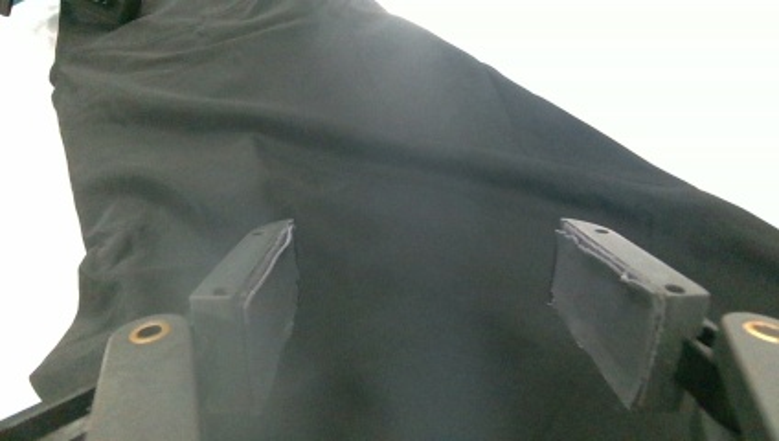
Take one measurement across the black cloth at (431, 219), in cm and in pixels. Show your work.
Real size ≈ 28.0 cm
Opposite edges: (81, 219), (757, 219)
Size in the image = 757 - 81 = 676 px
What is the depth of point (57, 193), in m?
0.198
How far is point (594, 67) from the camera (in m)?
0.200
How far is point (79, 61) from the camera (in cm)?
26.4
